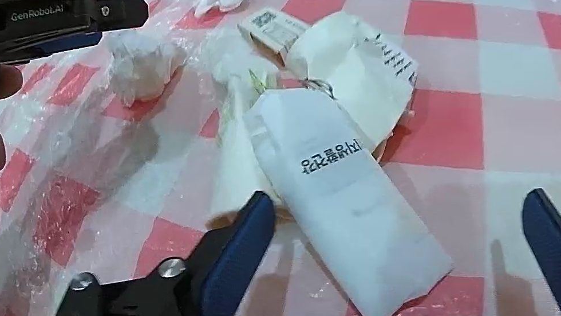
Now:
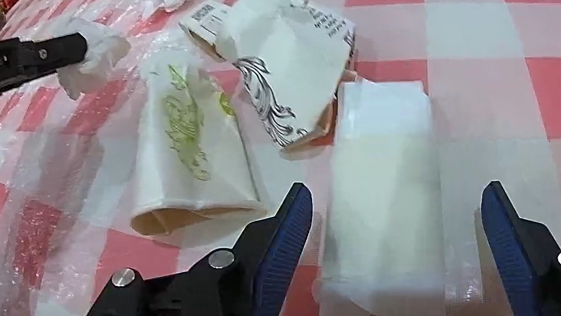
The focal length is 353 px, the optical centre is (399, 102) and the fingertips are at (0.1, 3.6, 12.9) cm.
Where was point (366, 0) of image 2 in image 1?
[422, 31]
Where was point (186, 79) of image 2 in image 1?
[266, 85]
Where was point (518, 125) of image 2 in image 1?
[556, 160]
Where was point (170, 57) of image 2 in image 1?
[244, 60]
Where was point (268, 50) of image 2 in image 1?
[338, 77]
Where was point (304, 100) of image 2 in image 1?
[366, 129]
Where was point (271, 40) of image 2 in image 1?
[342, 68]
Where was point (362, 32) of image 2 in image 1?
[421, 67]
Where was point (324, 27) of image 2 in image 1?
[393, 65]
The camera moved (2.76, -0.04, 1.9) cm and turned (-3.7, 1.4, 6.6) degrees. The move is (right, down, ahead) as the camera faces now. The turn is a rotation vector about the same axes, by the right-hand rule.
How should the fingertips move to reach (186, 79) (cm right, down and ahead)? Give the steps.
Same point in image 1: (266, 85)
Lens distortion: too large to triangulate
Depth ≈ 14.4 cm
Right of the camera ≈ -10.0 cm
Down from the camera ≈ -1.1 cm
From the fingertips = (right, down, depth) - fingertips = (-10.0, -1.1, 14.4) - (0.1, 3.6, 12.9) = (-10.1, -4.7, 1.5) cm
Between the fingers? no
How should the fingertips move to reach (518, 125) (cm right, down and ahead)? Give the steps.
Same point in image 1: (556, 160)
Lens distortion: too large to triangulate
Depth ≈ 16.2 cm
Right of the camera ≈ 5.7 cm
Down from the camera ≈ 1.1 cm
From the fingertips = (right, down, depth) - fingertips = (5.7, 1.1, 16.2) - (0.1, 3.6, 12.9) = (5.6, -2.5, 3.3) cm
Between the fingers? no
